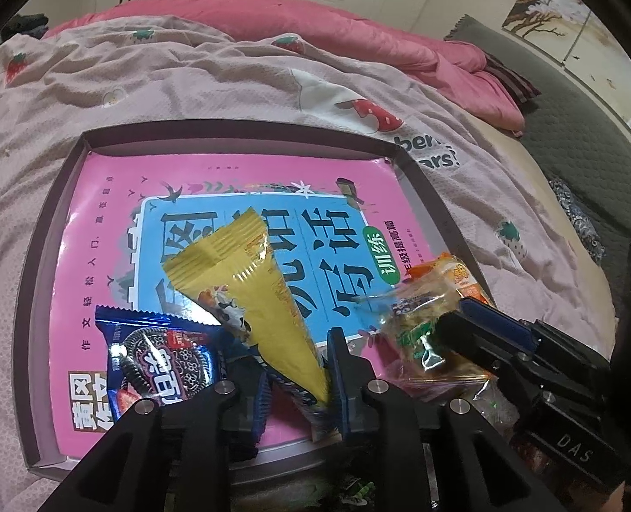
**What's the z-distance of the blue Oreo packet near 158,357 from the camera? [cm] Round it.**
approx. 9 centimetres

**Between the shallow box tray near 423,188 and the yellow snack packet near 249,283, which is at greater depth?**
the shallow box tray

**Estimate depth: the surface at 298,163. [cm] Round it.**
approx. 22 centimetres

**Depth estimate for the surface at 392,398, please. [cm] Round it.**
approx. 7 centimetres

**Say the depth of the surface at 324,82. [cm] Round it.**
approx. 28 centimetres

